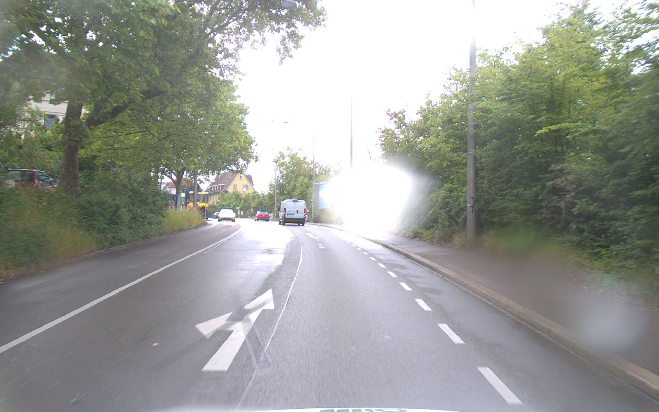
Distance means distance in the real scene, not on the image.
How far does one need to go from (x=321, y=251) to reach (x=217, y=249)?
3.53 meters

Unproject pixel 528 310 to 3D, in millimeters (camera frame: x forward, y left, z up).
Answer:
(7727, -2699, -1439)

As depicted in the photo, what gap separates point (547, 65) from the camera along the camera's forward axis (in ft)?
43.6

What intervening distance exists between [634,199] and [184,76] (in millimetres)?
17845

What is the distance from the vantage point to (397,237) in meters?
24.8

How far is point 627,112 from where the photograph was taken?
8.04m

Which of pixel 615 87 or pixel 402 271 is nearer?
pixel 615 87

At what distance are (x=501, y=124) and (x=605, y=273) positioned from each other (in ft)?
21.6

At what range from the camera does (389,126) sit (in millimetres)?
35387

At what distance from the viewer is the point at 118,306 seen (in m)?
8.28

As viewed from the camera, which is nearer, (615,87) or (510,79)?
(615,87)

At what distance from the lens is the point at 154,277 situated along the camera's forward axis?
1141 cm

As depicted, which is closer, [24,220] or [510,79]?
[510,79]

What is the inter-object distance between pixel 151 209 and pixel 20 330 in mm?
17989

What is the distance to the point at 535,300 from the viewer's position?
27.8 ft

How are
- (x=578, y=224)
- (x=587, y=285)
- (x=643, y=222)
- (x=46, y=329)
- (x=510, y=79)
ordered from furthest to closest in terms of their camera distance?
(x=510, y=79) → (x=578, y=224) → (x=587, y=285) → (x=643, y=222) → (x=46, y=329)

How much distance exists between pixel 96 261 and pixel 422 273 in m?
9.07

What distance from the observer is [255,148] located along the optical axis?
1848 inches

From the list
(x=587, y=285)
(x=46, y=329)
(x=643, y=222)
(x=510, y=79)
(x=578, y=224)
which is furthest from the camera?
(x=510, y=79)

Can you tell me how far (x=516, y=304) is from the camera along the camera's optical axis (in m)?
8.16

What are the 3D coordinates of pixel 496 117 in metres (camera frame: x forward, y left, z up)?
(16.20, -4.73, 2.38)

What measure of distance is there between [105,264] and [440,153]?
1419 centimetres

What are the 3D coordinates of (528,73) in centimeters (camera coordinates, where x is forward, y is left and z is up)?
(1593, -555, 352)
